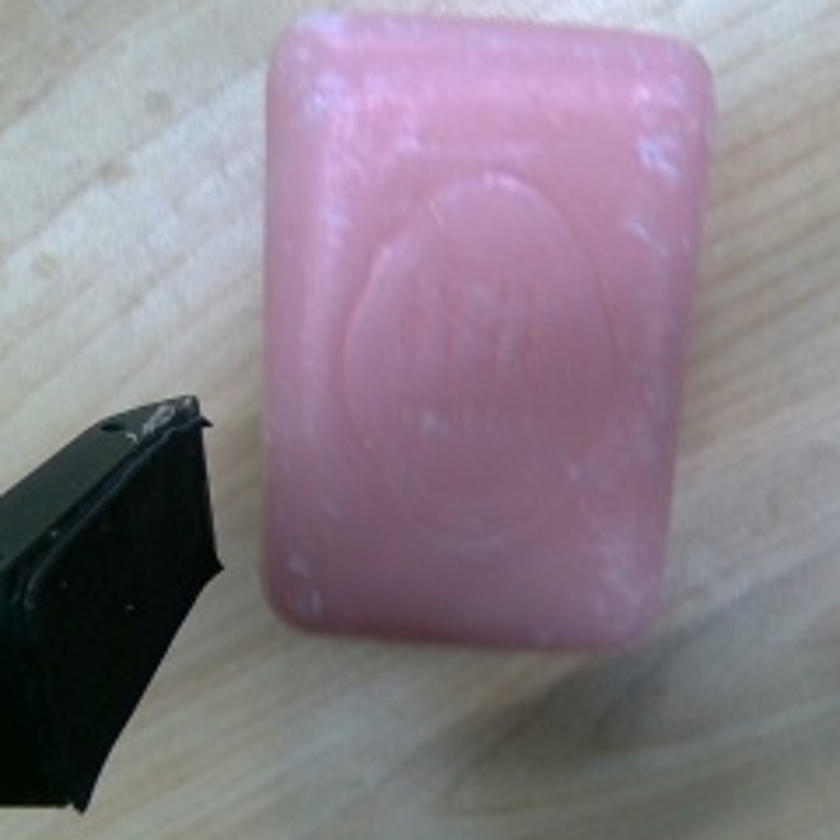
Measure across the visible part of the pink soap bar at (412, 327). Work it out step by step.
True size ~ 4.9 cm
Opposite edges: (267, 317), (682, 347)
Size in the image = sqrt((682 - 267)**2 + (347 - 317)**2) = 416 px
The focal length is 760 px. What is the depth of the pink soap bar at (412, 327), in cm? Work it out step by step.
Depth = focal length * true size / size in the image = 760 * 4.9 / 416 = 9.0 cm
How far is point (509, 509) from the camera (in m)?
0.09
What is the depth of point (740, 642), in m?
0.13
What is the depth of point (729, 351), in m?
0.12
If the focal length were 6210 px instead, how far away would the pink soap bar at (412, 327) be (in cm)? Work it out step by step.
Depth = focal length * true size / size in the image = 6210 * 4.9 / 416 = 73.1 cm
